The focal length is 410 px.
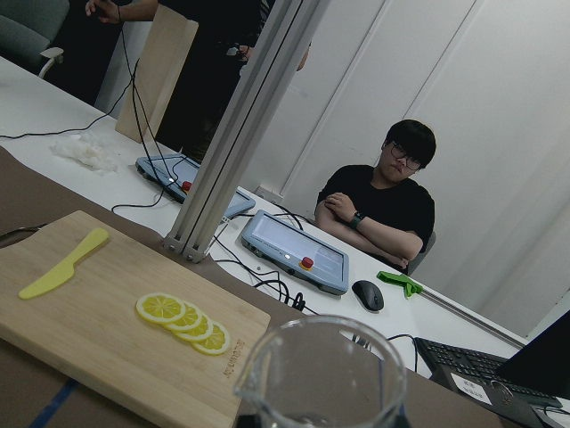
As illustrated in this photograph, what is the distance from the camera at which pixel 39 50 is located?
7.214 feet

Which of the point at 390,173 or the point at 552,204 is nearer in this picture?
the point at 390,173

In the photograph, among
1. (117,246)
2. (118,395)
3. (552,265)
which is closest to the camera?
(118,395)

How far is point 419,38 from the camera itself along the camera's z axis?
7.370 feet

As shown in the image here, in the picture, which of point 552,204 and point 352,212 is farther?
point 552,204

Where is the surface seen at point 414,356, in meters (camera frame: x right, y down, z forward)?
(0.296, 0.331, 0.948)

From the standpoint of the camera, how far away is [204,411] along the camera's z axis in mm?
421

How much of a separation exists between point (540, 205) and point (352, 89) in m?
1.224

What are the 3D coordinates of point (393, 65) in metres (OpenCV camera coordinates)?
(0.600, -0.823, 2.305)

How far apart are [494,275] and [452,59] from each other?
125.5 centimetres

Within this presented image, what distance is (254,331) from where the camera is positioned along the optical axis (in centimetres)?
56.7

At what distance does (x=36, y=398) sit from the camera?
37.0cm

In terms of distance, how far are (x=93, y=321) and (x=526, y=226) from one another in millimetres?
2428

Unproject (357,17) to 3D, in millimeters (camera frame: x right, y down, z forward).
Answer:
(391, -1068, 2252)

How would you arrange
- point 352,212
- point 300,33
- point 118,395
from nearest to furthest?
point 118,395
point 300,33
point 352,212

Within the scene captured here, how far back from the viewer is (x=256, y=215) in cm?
114.5

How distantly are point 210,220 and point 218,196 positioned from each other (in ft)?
0.138

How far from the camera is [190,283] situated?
1.930 feet

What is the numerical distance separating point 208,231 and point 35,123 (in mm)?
727

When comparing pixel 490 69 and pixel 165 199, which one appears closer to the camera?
pixel 165 199

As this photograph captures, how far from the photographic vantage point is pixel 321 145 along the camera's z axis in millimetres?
2496

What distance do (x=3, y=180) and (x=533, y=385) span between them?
990 mm

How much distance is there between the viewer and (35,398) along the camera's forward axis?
1.211 ft
